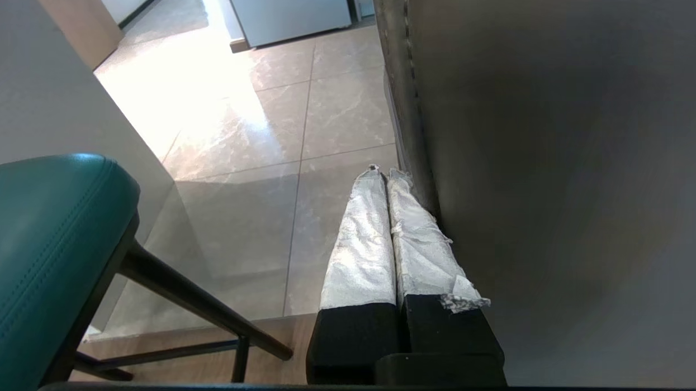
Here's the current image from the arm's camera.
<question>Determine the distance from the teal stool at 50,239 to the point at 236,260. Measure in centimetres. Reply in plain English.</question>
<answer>The 3D distance between the teal stool at 50,239 and the point at 236,260 comes to 80 cm.</answer>
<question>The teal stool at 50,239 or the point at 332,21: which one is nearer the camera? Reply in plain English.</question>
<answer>Between the point at 332,21 and the teal stool at 50,239, the nearer to the camera turns out to be the teal stool at 50,239.</answer>
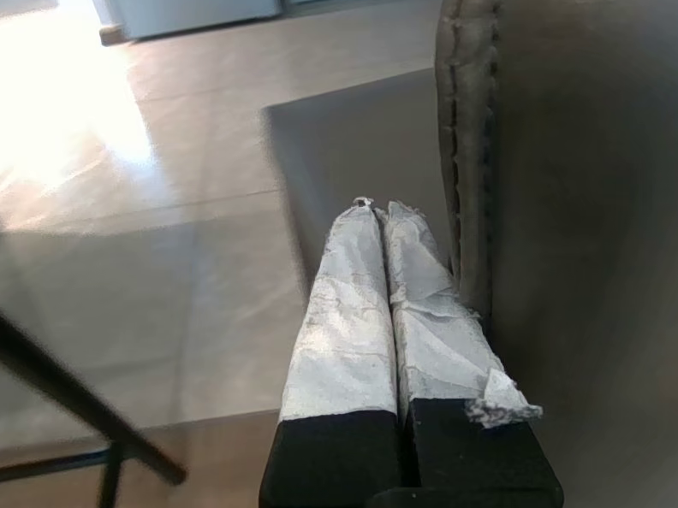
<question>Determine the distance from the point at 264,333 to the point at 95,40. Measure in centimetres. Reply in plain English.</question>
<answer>The 3D distance between the point at 264,333 and the point at 95,40 comes to 189 cm.</answer>
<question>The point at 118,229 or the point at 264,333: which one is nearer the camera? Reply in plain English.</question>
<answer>Between the point at 264,333 and the point at 118,229, the nearer to the camera turns out to be the point at 264,333.</answer>
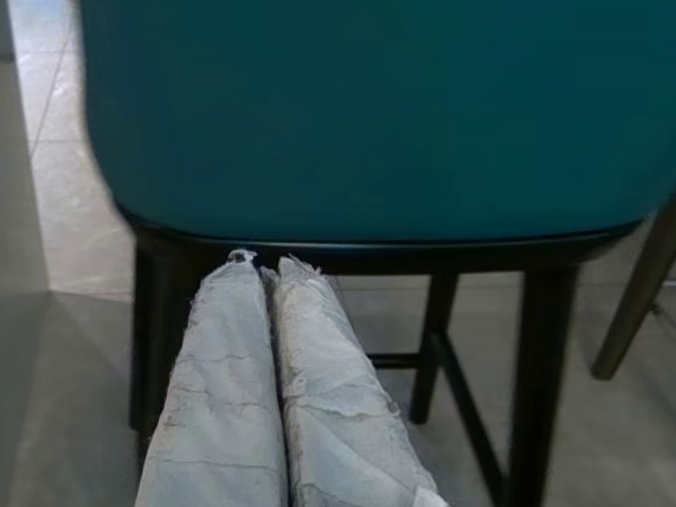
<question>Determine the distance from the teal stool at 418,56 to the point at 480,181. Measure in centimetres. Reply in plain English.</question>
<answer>The 3D distance between the teal stool at 418,56 and the point at 480,181 comes to 10 cm.</answer>
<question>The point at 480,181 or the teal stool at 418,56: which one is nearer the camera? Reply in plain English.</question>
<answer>Between the teal stool at 418,56 and the point at 480,181, the nearer to the camera turns out to be the teal stool at 418,56.</answer>
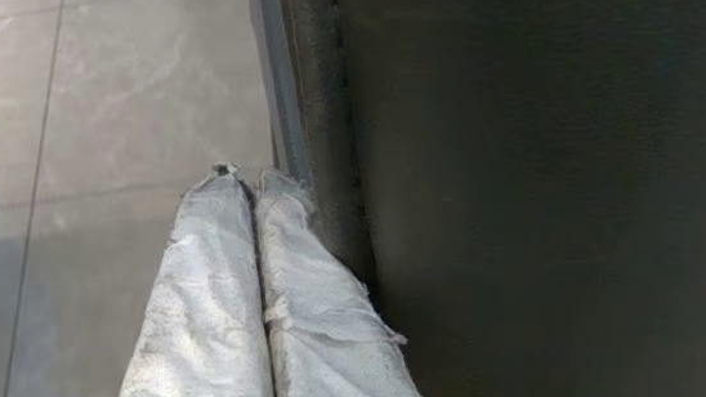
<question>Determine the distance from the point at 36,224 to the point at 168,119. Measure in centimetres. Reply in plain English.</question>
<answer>The 3D distance between the point at 36,224 and the point at 168,119 comes to 31 cm.</answer>
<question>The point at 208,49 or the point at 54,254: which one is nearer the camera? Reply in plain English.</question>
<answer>Between the point at 54,254 and the point at 208,49, the nearer to the camera turns out to be the point at 54,254.</answer>
